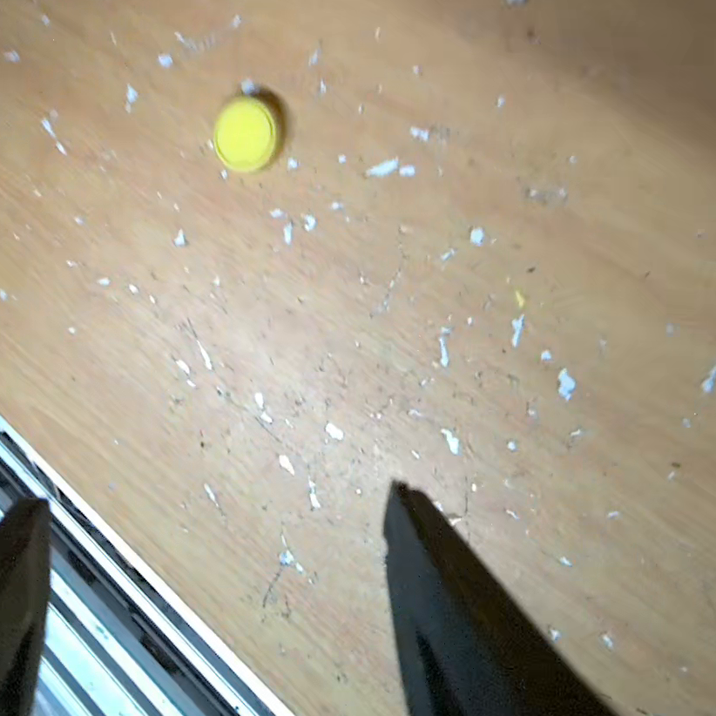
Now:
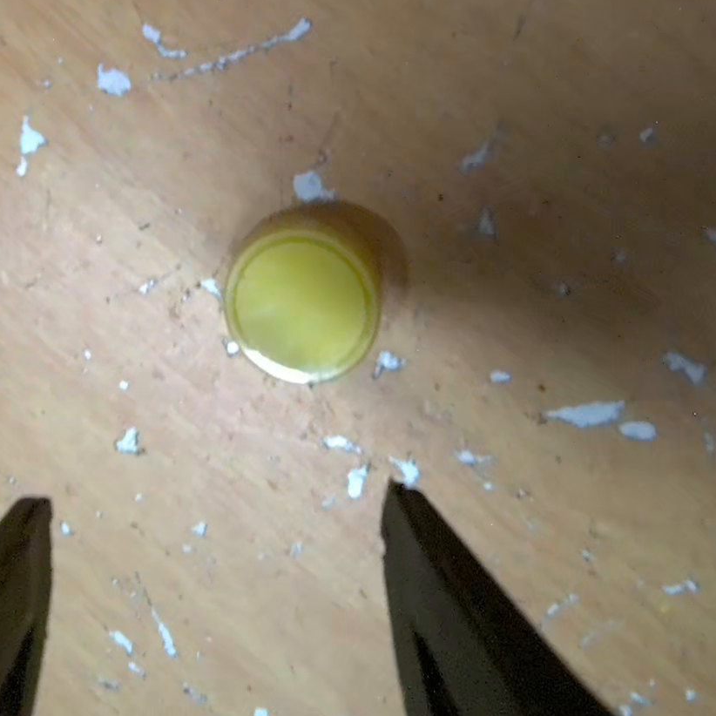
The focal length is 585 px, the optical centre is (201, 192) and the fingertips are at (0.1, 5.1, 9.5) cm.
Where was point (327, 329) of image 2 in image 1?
[255, 142]
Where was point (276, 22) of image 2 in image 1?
[227, 20]
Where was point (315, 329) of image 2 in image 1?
[251, 143]
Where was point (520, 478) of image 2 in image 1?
[360, 210]
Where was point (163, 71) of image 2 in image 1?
[184, 51]
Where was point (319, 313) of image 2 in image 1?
[251, 135]
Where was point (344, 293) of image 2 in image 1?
[260, 123]
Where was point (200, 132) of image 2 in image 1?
[200, 73]
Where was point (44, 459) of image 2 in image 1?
[141, 260]
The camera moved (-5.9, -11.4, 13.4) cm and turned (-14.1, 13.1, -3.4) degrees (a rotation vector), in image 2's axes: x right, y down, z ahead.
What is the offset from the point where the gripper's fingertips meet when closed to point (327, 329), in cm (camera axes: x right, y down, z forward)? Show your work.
Match in image 1: (255, 142)
Lens distortion: small
With the camera's turn undone = (255, 142) rotated by (14.1, -13.1, 3.4) degrees = (127, -11)
Disparity in y = -11 − 329 = -340 px
Pixels from centre = -11 − 192 = -203 px
Depth = (focal length × move down − pixels from centre × move ahead) ÷ disparity = (585 × (-11.4) − (-203) × 13.4) ÷ (-340) = (-6669 − (-2720.2)) ÷ (-340) = -3948.8 ÷ (-340) = 11.6 cm
Right of the camera ≈ 2.5 cm
Down from the camera ≈ 2.5 cm
Offset = (right, down, depth) − fingertips = (2.5, 2.5, 11.6) − (0.1, 5.1, 9.5) = (2.4, -2.6, 2.1) cm
Between the fingers? no
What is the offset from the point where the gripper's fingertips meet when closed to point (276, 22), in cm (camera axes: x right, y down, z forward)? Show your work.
Match in image 1: (227, 20)
Lens distortion: small, but non-square pixels can throw off triangulation
Depth by eye ≈ 12.2 cm
Right of the camera ≈ 1.6 cm
Down from the camera ≈ -3.3 cm
Offset = (right, down, depth) − fingertips = (1.6, -3.3, 12.2) − (0.1, 5.1, 9.5) = (1.5, -8.4, 2.7) cm
Between the fingers? no
